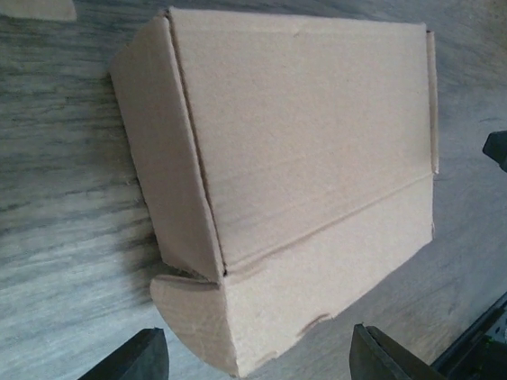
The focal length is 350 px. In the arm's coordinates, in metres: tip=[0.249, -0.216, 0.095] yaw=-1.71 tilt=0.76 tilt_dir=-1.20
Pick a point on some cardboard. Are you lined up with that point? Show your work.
Cardboard: pixel (283, 132)
Going straight down, the gripper lands at: (158, 293)
Error right in the image ~ 0.042 m
Error up in the image ~ 0.065 m
Image right, in the arm's axes = (cos(yaw), sin(yaw)) = (cos(-1.71), sin(-1.71)) = (-0.139, -0.990)
Image up, in the arm's axes = (-sin(yaw), cos(yaw)) = (0.990, -0.139)
Move = error right * image right + error up * image up = 0.042 * (-0.139, -0.990) + 0.065 * (0.990, -0.139) = (0.059, -0.051) m
New position = tip + move = (0.249, -0.216) + (0.059, -0.051) = (0.308, -0.267) m
Distance to move = sqrt(0.059**2 + (-0.051)**2) = 0.078 m
Lined up (within 0.02 m)? 0.078 >= 0.02, so no
